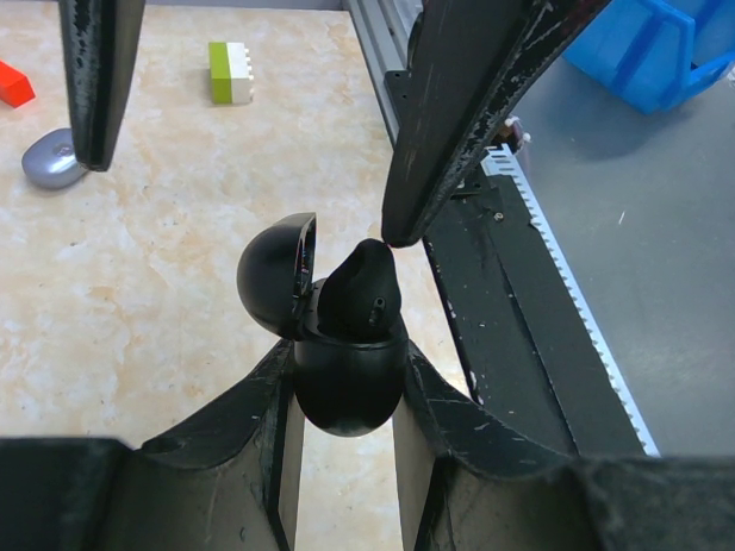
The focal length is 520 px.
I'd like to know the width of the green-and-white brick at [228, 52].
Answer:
4.1 cm
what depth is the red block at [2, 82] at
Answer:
49.4 cm
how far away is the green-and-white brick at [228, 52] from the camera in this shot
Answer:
54.8 cm
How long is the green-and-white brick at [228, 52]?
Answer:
6.8 cm
